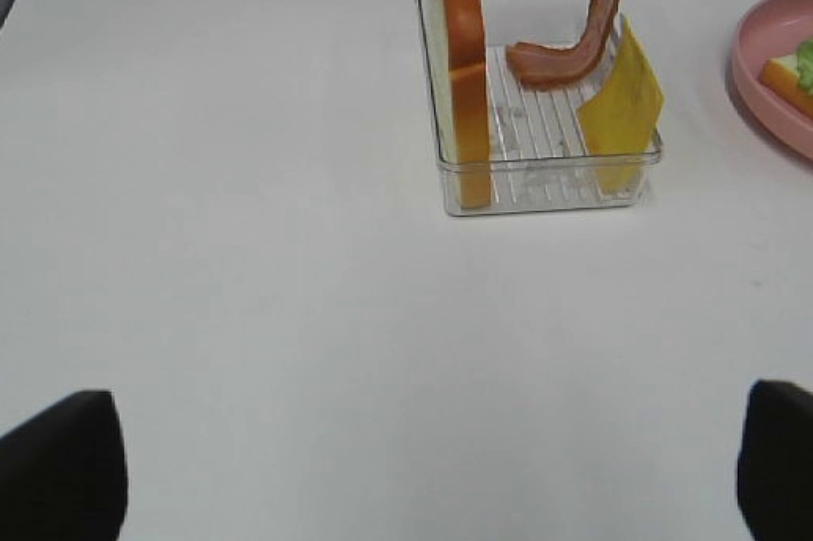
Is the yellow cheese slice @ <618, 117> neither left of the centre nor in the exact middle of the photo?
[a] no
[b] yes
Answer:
[b]
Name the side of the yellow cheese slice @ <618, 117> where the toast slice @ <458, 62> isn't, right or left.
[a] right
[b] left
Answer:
[a]
